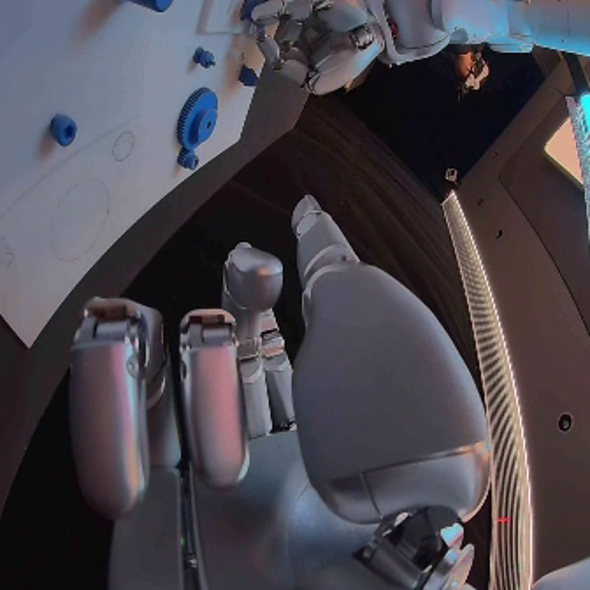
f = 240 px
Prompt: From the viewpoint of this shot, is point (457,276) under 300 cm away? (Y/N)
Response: Y

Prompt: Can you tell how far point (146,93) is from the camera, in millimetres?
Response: Around 147 mm.

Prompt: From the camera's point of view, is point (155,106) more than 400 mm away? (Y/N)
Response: N

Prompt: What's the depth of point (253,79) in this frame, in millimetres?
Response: Roughly 262 mm.

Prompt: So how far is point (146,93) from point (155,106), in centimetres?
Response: roughly 1.9 cm

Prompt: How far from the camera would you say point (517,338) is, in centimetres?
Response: Roughly 107.9 cm from the viewpoint.

